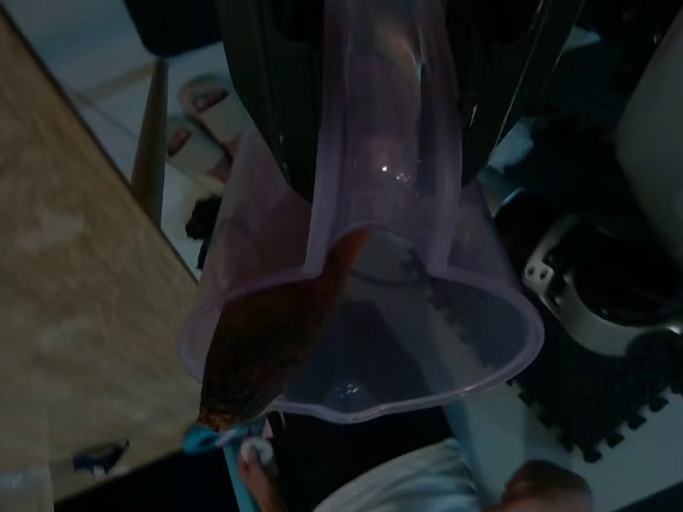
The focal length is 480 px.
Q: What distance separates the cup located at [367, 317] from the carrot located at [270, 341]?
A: about 7.0 centimetres
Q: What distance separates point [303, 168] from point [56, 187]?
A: about 14.3 centimetres
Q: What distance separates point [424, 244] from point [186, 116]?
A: about 116.6 centimetres
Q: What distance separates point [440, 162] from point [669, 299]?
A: about 26.9 centimetres
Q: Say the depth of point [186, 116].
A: about 113.3 centimetres
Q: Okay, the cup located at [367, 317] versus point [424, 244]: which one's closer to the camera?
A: point [424, 244]
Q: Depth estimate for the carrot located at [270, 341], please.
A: about 9.3 centimetres
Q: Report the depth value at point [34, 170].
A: about 16.8 centimetres
